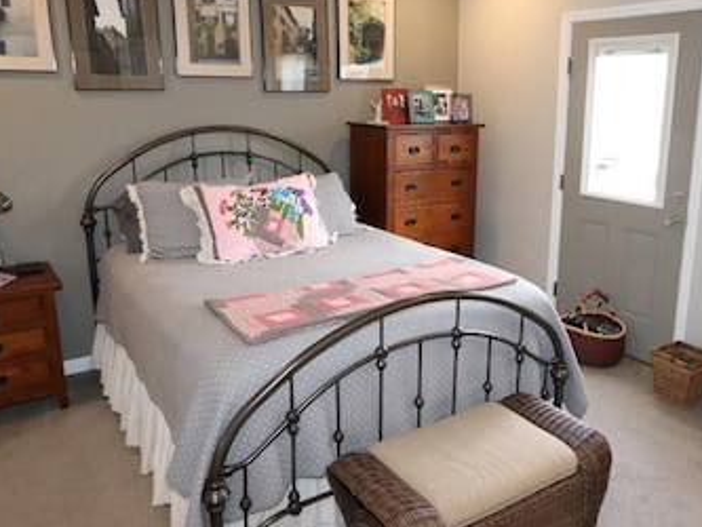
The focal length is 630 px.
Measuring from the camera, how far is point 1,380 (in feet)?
10.6

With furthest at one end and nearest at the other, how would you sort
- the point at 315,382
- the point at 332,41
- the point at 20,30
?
the point at 332,41 → the point at 20,30 → the point at 315,382

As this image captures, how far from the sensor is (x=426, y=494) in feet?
6.10

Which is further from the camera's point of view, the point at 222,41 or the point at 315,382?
the point at 222,41

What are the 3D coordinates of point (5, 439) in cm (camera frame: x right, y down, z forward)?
(-159, 81, 316)

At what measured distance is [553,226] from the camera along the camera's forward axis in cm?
416

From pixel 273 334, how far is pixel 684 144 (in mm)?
2551

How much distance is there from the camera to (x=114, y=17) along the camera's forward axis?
3515 mm

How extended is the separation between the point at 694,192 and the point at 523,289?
139 centimetres

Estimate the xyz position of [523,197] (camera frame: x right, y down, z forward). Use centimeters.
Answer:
(124, -48, 434)

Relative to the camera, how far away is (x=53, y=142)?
11.6ft

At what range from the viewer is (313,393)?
2142 mm

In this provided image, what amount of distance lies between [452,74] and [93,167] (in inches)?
103

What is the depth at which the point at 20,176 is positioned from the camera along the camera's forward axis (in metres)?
3.49

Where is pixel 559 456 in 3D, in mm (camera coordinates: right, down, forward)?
(688, 628, 2016)

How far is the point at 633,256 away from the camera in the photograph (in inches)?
145

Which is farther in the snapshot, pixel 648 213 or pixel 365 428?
pixel 648 213

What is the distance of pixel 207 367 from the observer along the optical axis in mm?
2095

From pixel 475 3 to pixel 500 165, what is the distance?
3.96ft

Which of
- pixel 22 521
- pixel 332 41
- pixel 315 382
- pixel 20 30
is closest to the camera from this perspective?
pixel 315 382

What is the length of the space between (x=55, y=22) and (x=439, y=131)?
2277mm

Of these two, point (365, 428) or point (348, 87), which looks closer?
point (365, 428)

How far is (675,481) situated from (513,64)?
2.86 meters
